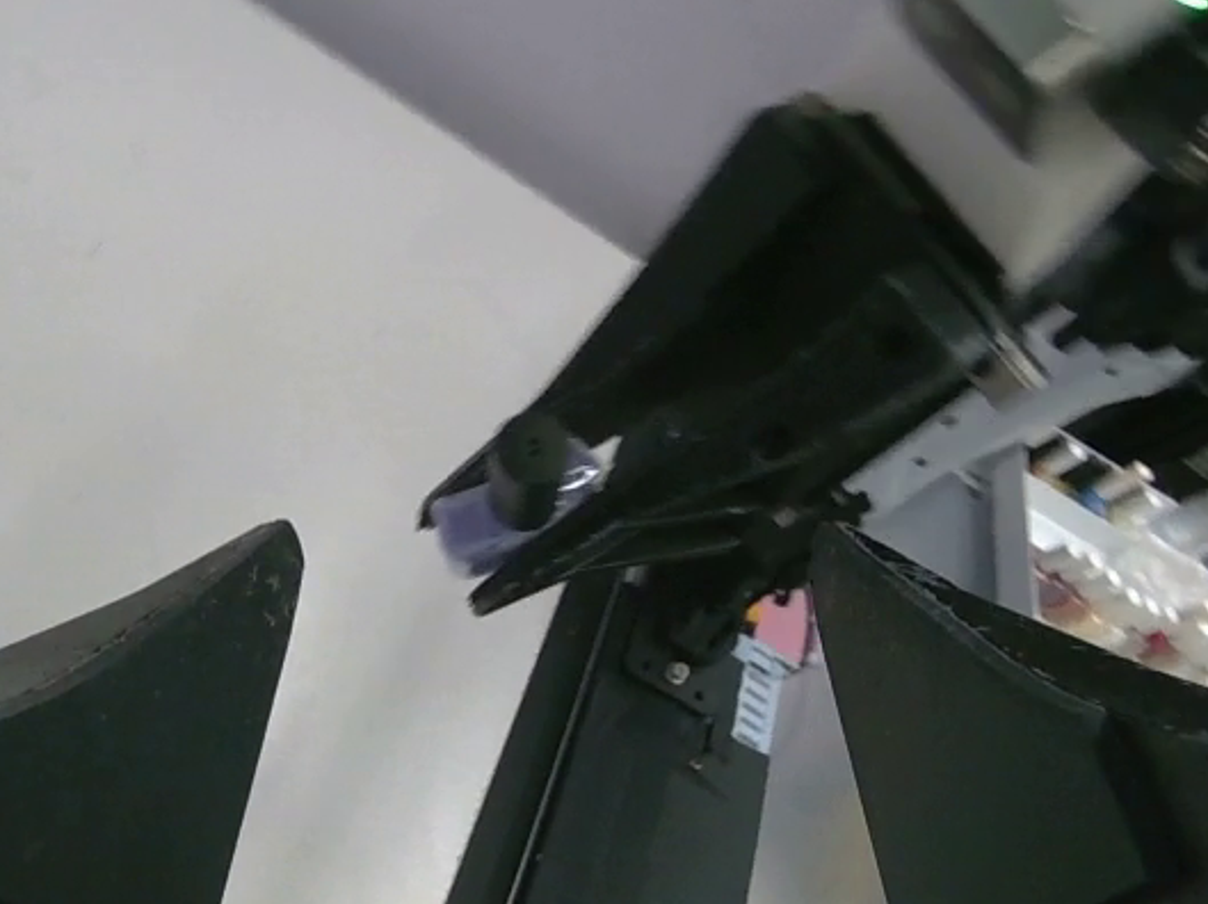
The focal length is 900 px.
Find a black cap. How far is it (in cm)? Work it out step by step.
Pixel: (524, 459)
Endpoints: (527, 414), (527, 528)
Size in pixels = 528 - 414 = 114 px
True size: about 2.5 cm
Depth = focal length * true size / size in pixels = 900 * 2.5 / 114 = 19.7 cm
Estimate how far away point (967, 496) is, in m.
0.816
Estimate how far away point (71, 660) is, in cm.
8.9
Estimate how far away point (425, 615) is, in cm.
51.2
